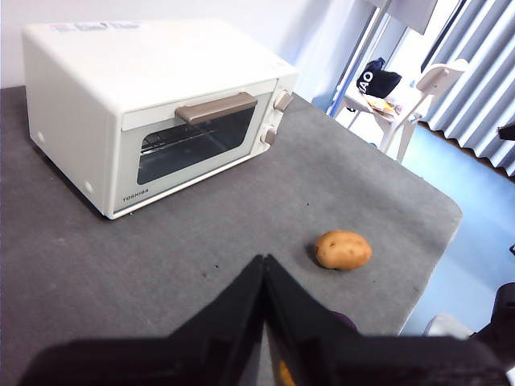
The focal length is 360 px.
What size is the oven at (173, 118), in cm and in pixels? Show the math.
True size ≈ 40.8 cm
Opposite edges: (28, 123), (282, 115)
Size in pixels = √((282 - 28)² + (123 - 115)²) = 254 px
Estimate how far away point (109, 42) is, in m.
0.488
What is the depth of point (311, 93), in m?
1.737
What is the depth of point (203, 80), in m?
0.498
